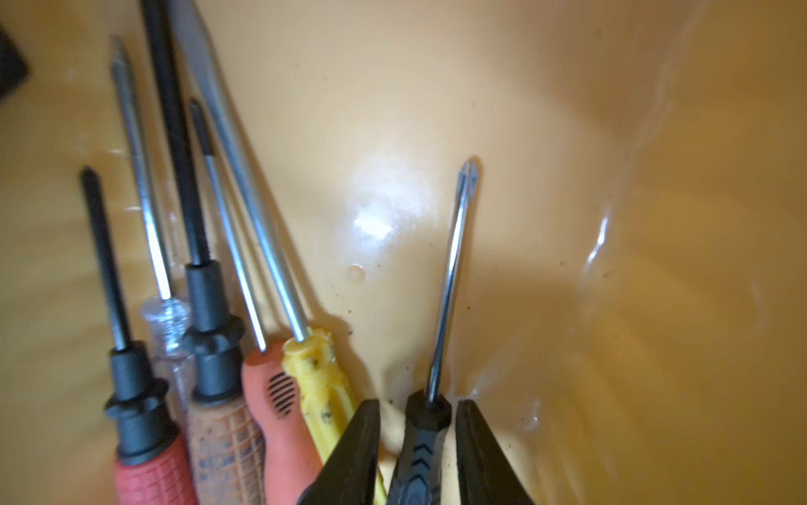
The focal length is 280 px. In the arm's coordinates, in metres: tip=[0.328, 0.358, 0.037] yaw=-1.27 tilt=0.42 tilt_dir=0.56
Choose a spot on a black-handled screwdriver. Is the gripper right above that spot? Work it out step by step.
Black-handled screwdriver: pixel (421, 450)
Where the gripper would land: (411, 406)
Offset right in the image ≈ 0.004 m
Offset up in the image ≈ -0.012 m
Image right, in the arm's axes = (cos(yaw), sin(yaw)) = (cos(-1.27), sin(-1.27)) = (0.296, -0.955)
Image up, in the arm's axes = (-sin(yaw), cos(yaw)) = (0.955, 0.296)
Move = offset right × image right + offset up × image up = 0.004 × (0.296, -0.955) + (-0.012) × (0.955, 0.296) = (-0.010, -0.007) m
Goal = tip + move = (0.328, 0.358) + (-0.010, -0.007) = (0.318, 0.351) m
Length of the move = √((-0.010)² + (-0.007)²) = 0.012 m
Lined up (within 0.02 m)? 0.012 < 0.02, so yes
